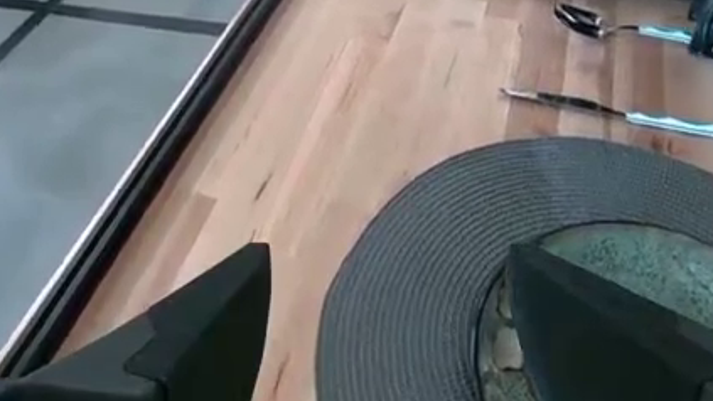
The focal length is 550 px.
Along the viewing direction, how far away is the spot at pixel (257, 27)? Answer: Approximately 59 centimeters.
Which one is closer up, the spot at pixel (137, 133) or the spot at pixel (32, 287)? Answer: The spot at pixel (32, 287).
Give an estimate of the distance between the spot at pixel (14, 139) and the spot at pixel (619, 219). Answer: Approximately 177 centimeters.
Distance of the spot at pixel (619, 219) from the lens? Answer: Approximately 39 centimeters.
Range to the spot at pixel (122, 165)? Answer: Approximately 154 centimeters.
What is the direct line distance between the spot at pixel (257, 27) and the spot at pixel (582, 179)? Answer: Approximately 37 centimeters.
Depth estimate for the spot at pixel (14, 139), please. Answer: Approximately 164 centimeters.
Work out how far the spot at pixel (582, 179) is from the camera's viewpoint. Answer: Approximately 45 centimeters.
